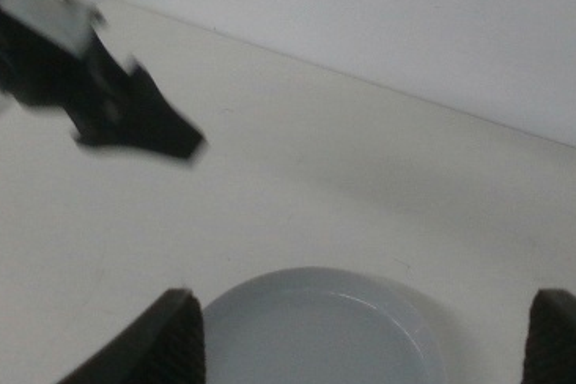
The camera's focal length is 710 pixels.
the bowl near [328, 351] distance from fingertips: 40.9 centimeters
